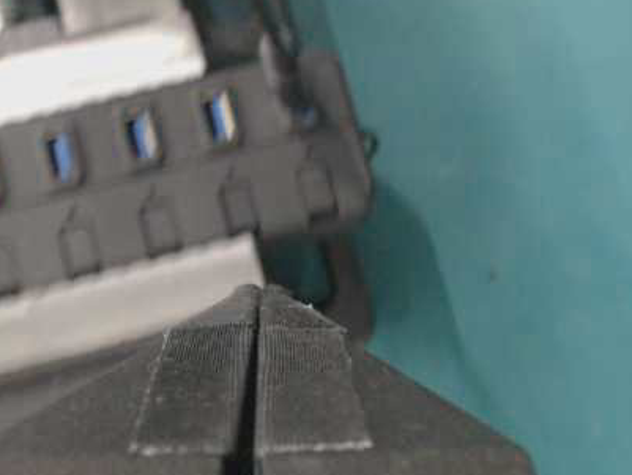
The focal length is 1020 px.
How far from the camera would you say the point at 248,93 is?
0.270 metres

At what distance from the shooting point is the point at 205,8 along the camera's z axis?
32.8 cm

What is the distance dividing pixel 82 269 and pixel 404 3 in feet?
0.482

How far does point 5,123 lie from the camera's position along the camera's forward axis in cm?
26.5

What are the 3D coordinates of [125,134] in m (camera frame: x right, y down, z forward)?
(-0.049, -0.026, 0.264)

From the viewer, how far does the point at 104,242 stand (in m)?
0.257

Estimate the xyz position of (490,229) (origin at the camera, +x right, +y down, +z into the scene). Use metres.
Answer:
(0.054, -0.002, 0.319)

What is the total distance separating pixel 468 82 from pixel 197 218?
0.116 meters

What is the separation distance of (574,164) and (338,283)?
0.086 meters

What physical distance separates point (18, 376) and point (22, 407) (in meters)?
0.011

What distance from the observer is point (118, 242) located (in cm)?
25.7

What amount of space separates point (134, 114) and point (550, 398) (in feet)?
0.483

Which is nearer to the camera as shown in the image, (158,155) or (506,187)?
(158,155)

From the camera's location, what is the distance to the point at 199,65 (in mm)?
271

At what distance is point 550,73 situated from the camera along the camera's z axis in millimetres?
334

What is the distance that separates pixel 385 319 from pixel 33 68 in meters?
0.124

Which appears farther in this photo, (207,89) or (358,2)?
(358,2)

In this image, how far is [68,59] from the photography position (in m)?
0.271

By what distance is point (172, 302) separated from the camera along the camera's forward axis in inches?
9.97

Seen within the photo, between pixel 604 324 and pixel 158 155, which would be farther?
pixel 604 324

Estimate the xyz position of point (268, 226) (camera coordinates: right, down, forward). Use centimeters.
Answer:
(-1.2, -0.3, 26.1)
